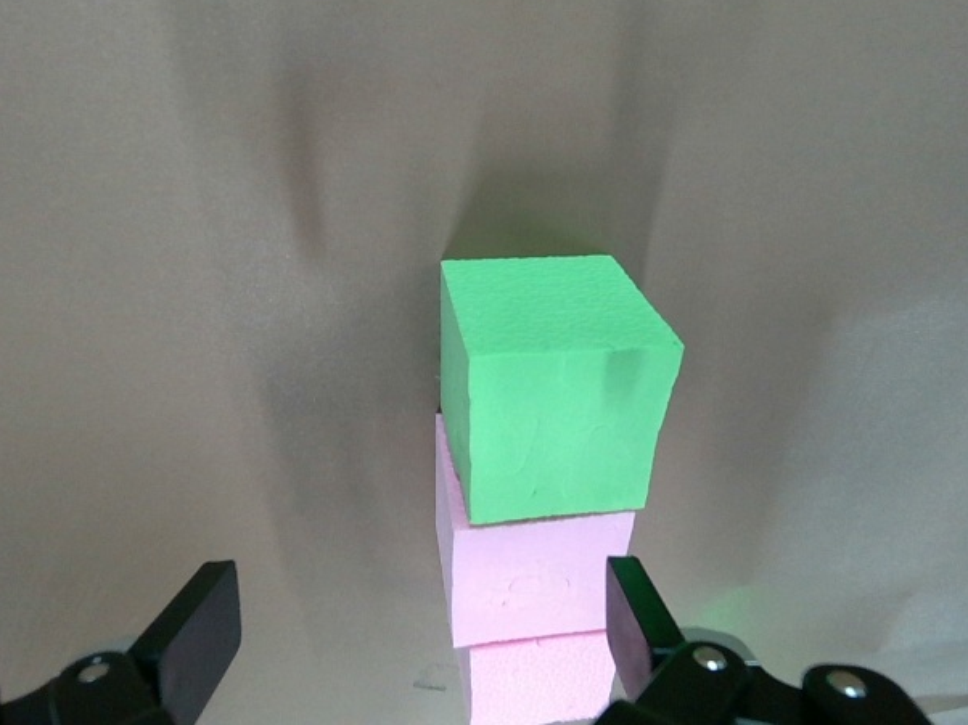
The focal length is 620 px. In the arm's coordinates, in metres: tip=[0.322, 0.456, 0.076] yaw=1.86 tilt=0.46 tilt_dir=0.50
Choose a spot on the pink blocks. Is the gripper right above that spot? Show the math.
Pink blocks: at (534, 571)
Going straight down, the gripper lands at: (408, 386)
Gap right in the image ≈ 0.035 m
Gap up in the image ≈ -0.030 m
Image right, in the arm's axes = (cos(yaw), sin(yaw)) = (cos(1.86), sin(1.86)) = (-0.285, 0.958)
Image up, in the arm's axes = (-sin(yaw), cos(yaw)) = (-0.958, -0.285)
Move = gap right × image right + gap up × image up = 0.035 × (-0.285, 0.958) + (-0.030) × (-0.958, -0.285) = (0.019, 0.042) m
Goal = tip + move = (0.322, 0.456) + (0.019, 0.042) = (0.341, 0.498) m
Distance to move = √(0.019² + 0.042²) = 0.046 m
Lined up (within 0.02 m)? 0.046 ≥ 0.02, so no
